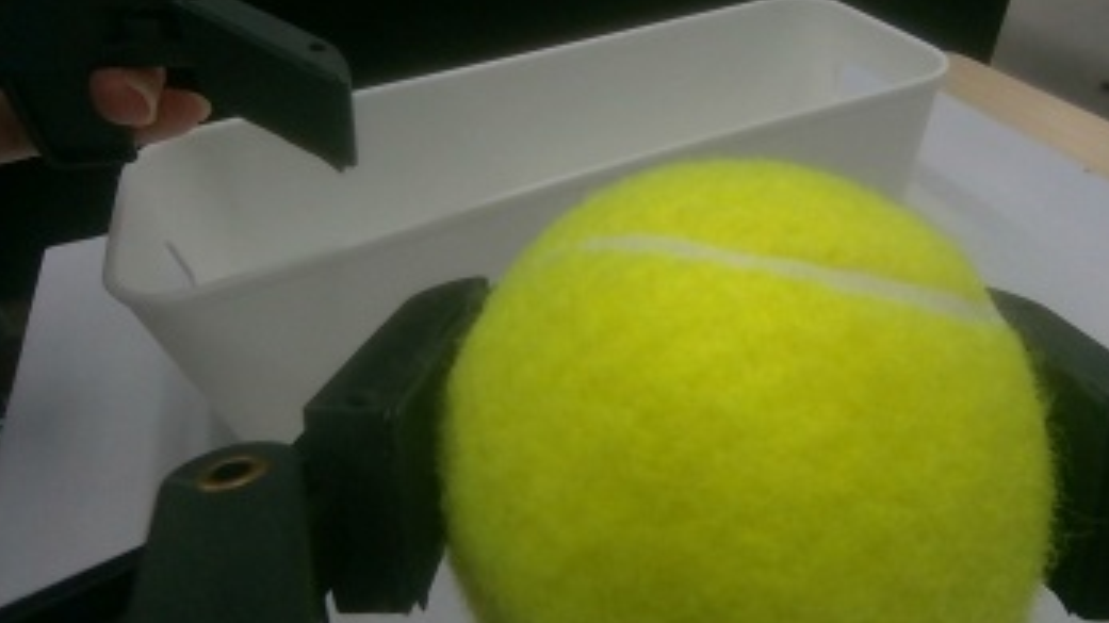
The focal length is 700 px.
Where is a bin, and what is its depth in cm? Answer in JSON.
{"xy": [535, 161], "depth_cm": 29.4}
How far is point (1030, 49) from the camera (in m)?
2.10
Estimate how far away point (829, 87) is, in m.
0.32
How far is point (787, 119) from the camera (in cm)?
22.6
